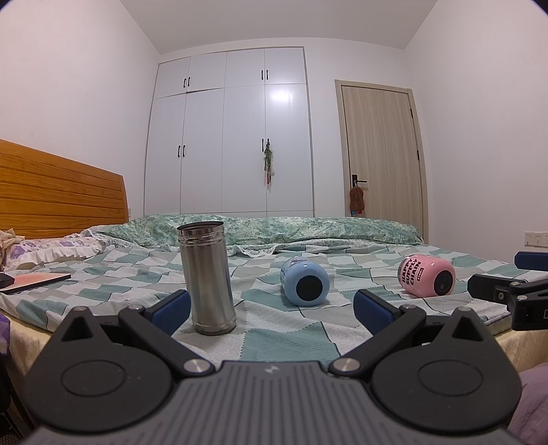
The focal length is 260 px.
The distance between the lens and the spot at pixel (73, 260) is 810 mm.
Taking depth into account, the spot at pixel (73, 260) and the spot at pixel (385, 296) are 1095 mm apart.
The camera sees the spot at pixel (252, 305) at a depth of 383 mm.
The distance from the camera to the spot at pixel (138, 324) is 78 mm.
The spot at pixel (385, 296) sits 438 mm from the camera.
The spot at pixel (145, 218) sits 1370 mm from the camera.
Of the two, the spot at pixel (81, 190) and the spot at pixel (249, 79), the one nearest the camera is the spot at pixel (81, 190).
distance from the spot at pixel (81, 190) to the spot at pixel (249, 79) is roughly 1936 mm
